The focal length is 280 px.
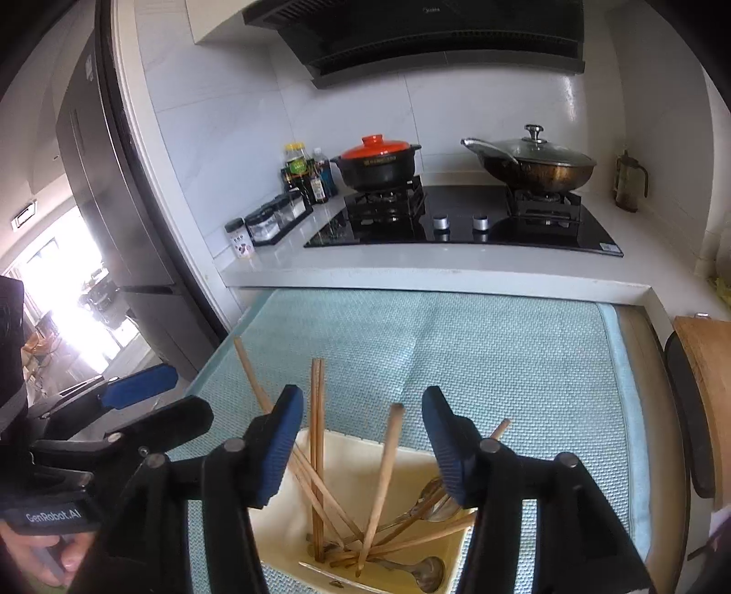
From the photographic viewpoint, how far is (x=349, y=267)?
0.559 m

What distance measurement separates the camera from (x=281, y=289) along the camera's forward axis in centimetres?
66.2

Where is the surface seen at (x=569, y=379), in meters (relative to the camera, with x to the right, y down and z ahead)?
(0.298, 0.092, 0.315)

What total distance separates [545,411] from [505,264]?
267mm

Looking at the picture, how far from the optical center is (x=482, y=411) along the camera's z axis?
1.070 feet

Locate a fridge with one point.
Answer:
(114, 183)

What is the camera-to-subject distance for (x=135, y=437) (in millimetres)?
77

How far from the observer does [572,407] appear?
11.18 inches

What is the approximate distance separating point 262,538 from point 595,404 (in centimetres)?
42.8

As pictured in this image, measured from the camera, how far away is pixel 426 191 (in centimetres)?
83.3

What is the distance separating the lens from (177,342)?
3.681 feet

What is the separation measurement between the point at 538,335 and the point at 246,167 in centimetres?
90.5

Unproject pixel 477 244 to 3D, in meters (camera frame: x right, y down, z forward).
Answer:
(0.234, -0.145, 0.522)

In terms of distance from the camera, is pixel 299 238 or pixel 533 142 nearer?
pixel 533 142

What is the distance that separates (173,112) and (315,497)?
0.869 meters

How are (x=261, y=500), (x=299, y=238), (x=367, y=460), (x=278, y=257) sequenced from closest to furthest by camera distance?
(x=261, y=500)
(x=367, y=460)
(x=278, y=257)
(x=299, y=238)

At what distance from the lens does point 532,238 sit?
1.625ft

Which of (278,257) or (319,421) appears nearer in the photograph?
(319,421)
